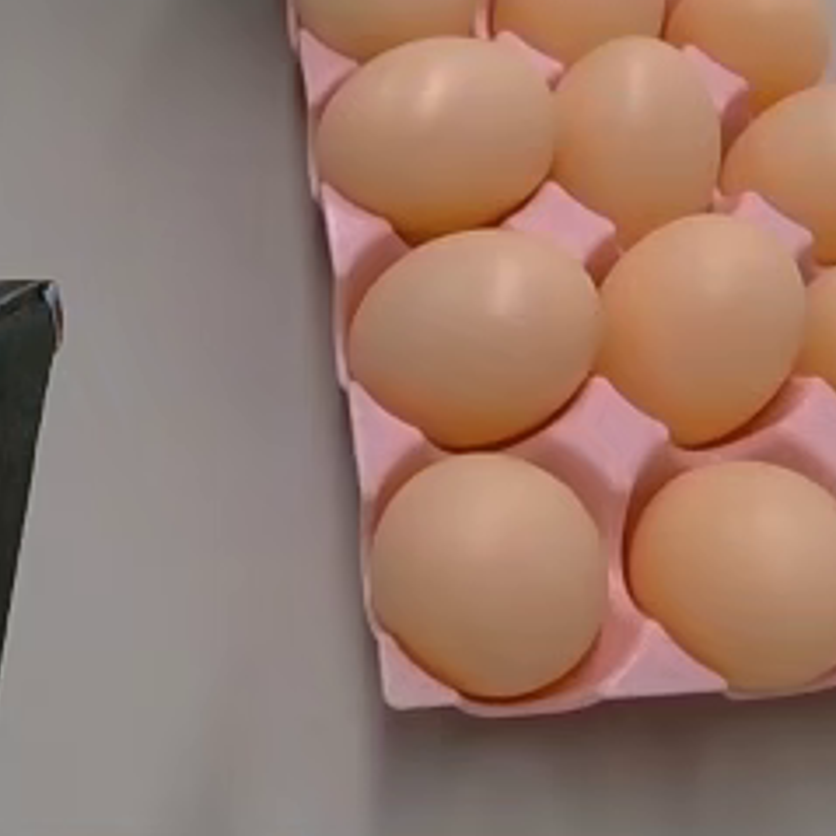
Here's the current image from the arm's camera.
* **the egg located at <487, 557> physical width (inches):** 1.6
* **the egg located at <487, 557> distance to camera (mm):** 223
